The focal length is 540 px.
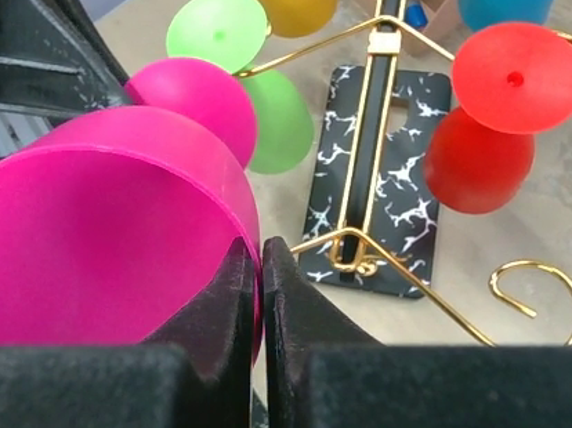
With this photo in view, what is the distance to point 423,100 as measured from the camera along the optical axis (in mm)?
624

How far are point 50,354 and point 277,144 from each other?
44.1 cm

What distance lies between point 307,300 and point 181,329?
0.081 feet

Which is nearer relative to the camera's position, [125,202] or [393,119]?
[125,202]

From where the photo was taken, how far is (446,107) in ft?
2.03

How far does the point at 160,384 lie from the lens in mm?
34

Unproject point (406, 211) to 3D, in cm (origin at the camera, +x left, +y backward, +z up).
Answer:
(-13.0, -59.1, 0.3)

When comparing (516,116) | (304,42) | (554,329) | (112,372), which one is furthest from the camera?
(304,42)

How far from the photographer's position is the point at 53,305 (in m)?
0.16

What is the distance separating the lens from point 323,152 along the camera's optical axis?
0.62m

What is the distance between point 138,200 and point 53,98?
11.5 centimetres

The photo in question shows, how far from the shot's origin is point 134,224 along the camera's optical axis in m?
0.17

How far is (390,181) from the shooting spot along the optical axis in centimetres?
60.3

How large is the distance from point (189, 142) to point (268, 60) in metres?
0.58

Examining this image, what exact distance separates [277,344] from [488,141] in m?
0.35

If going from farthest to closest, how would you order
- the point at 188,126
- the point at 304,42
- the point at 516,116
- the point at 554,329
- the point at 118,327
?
the point at 304,42
the point at 554,329
the point at 516,116
the point at 118,327
the point at 188,126

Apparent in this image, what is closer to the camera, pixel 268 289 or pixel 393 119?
pixel 268 289

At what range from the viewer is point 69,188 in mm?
160

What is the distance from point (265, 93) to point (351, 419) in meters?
0.42

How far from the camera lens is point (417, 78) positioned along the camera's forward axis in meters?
0.63

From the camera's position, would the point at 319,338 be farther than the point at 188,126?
No

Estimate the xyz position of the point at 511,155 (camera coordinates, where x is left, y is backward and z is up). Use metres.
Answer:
(-0.163, -0.396, 0.043)

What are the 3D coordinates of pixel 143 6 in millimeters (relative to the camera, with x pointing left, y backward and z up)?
(202, -744, 294)
